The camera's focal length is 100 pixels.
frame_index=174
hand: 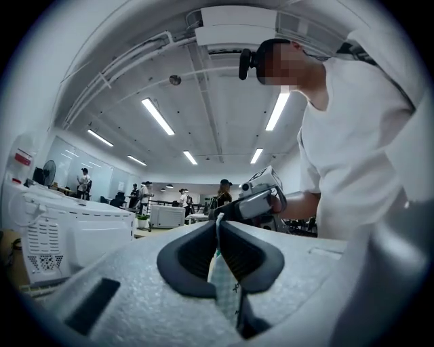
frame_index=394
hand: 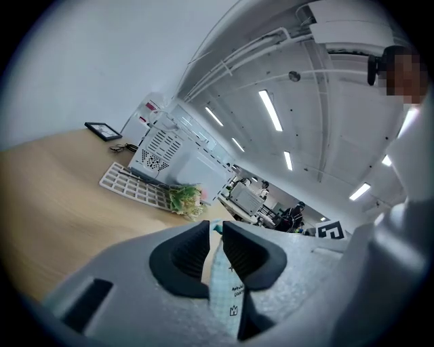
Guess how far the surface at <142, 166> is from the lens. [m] Approximately 0.33 meters.
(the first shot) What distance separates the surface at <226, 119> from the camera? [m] The camera is 2.95 meters from the surface at <226, 119>.
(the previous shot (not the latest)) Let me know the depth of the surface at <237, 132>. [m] Estimated at 3.47 meters.
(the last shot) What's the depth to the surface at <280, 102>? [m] Approximately 2.41 meters.
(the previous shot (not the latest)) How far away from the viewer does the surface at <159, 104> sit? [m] Depth: 2.48 meters.
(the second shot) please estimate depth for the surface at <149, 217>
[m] It's 0.23 meters away.
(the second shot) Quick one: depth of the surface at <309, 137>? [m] Roughly 2.56 meters from the viewpoint.
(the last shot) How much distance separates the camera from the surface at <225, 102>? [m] Looks like 4.28 meters.
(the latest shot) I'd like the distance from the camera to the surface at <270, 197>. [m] About 4.97 meters from the camera.
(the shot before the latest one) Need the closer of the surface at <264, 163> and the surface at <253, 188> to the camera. The surface at <253, 188> is closest.
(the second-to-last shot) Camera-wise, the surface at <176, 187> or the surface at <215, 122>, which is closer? I'd say the surface at <215, 122>.
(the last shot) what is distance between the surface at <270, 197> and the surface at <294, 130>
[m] Just about 3.50 meters.
